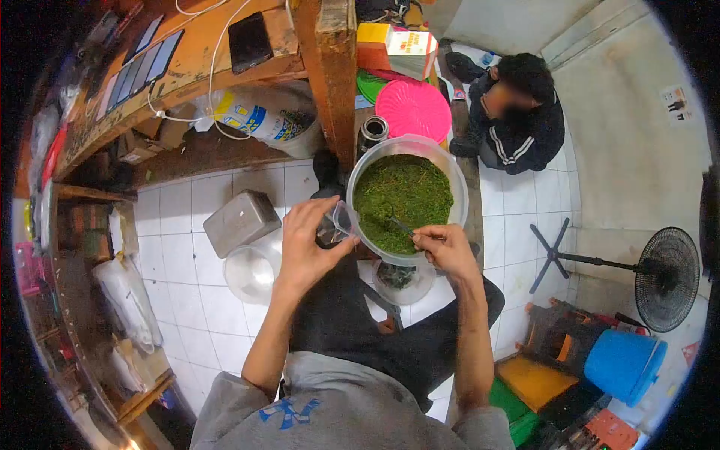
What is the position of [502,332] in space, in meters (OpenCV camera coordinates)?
(0.784, 0.624, 1.053)

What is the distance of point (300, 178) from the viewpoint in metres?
1.074

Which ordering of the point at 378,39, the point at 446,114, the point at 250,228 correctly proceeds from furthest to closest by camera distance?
the point at 250,228 > the point at 446,114 > the point at 378,39

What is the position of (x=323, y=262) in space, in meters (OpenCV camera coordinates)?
(-0.062, 0.056, 0.323)

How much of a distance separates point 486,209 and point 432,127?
0.733 metres

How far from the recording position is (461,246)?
35.6 cm

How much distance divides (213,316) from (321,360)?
3.316 feet

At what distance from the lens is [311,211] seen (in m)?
0.326

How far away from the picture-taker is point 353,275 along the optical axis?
0.521 m

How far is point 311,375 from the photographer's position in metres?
0.386

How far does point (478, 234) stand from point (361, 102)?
3.059ft

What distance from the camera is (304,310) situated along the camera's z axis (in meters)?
0.454

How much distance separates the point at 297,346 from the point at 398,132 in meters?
0.625

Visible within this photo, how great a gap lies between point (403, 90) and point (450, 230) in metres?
0.496

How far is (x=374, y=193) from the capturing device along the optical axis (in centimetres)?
52.4

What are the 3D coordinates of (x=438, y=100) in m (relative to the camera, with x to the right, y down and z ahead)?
(0.239, -0.407, 0.660)

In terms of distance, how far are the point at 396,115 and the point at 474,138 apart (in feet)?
2.218

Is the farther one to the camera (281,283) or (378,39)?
(378,39)

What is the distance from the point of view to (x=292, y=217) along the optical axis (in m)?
0.336

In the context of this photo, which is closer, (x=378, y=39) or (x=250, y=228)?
(x=378, y=39)

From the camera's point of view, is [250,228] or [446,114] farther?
[250,228]

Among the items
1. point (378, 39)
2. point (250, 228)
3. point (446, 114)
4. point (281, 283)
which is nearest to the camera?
point (281, 283)

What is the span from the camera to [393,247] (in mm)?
481
